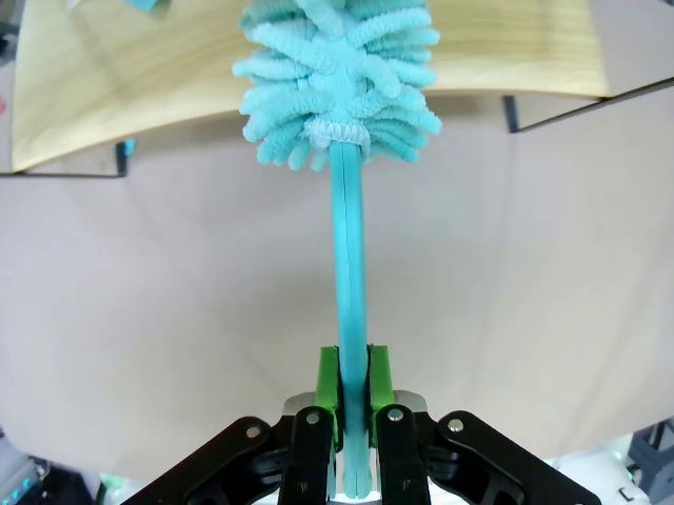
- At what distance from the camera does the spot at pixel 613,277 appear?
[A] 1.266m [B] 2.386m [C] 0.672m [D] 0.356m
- D
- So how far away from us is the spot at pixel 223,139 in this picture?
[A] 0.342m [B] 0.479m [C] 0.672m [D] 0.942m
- A
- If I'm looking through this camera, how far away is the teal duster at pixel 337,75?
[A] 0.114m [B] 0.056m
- A
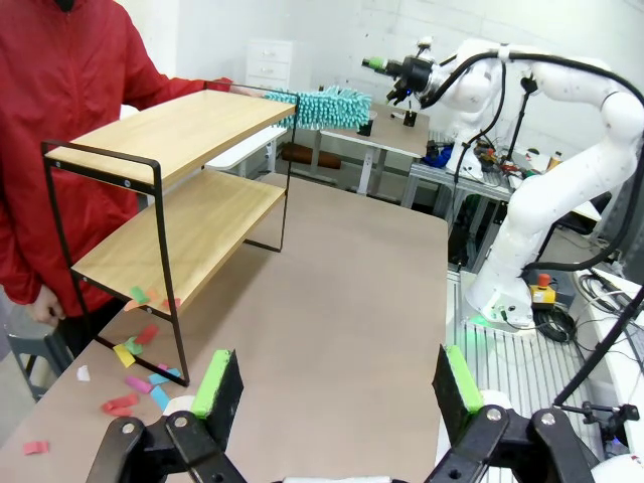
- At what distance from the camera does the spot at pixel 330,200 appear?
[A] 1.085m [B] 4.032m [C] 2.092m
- A
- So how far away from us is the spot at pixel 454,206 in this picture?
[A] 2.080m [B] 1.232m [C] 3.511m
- A
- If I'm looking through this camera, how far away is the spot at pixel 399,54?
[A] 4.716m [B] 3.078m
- B
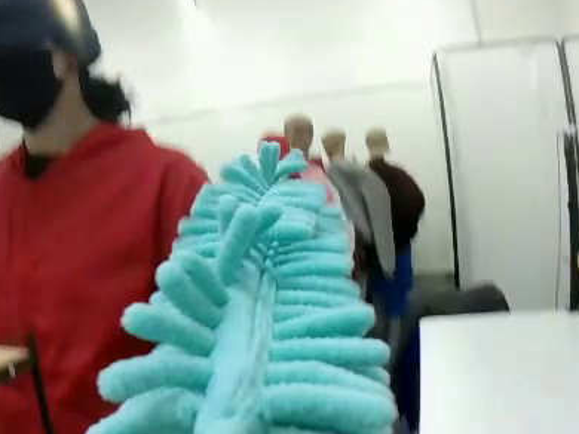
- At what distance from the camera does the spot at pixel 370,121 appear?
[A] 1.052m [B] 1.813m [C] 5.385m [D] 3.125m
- C
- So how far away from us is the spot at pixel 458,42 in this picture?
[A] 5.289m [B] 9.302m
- A
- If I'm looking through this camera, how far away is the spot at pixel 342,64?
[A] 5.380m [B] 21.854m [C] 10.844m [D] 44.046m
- A
